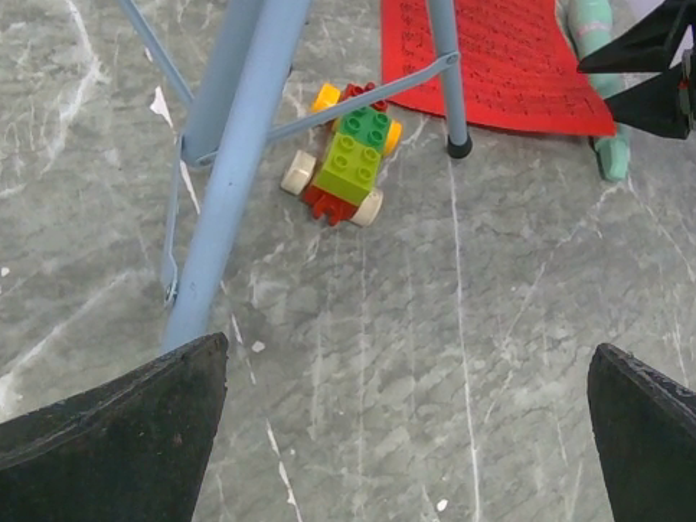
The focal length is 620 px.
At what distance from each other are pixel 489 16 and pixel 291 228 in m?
0.336

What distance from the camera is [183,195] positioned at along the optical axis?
0.383 meters

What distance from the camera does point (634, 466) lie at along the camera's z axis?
10.7 centimetres

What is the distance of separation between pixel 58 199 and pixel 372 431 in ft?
0.698

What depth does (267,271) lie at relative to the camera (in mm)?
382

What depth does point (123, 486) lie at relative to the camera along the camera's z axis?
104 millimetres

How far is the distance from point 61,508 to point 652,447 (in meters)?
0.090

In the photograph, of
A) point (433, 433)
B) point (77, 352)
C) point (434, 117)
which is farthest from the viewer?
point (434, 117)

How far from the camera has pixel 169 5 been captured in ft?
1.436

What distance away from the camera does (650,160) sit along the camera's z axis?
2.024ft

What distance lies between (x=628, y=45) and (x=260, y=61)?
0.400 metres

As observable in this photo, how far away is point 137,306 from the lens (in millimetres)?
343

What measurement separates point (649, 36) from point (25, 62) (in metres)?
0.436

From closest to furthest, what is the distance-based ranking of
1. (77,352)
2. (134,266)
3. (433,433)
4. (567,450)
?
(77,352), (134,266), (433,433), (567,450)

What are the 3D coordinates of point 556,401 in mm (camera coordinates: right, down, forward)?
(151, 101, 431)

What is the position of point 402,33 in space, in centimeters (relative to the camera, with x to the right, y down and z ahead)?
(4.8, -19.1, 52.8)

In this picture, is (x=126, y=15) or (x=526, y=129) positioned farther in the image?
(x=526, y=129)

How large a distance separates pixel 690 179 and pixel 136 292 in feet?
1.890

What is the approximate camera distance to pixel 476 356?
0.418 metres

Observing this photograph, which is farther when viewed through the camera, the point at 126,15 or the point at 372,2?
the point at 372,2

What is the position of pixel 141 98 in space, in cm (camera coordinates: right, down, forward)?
(-12.3, -9.8, 39.8)

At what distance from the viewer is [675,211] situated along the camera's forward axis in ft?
1.961

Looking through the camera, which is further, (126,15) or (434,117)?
(434,117)
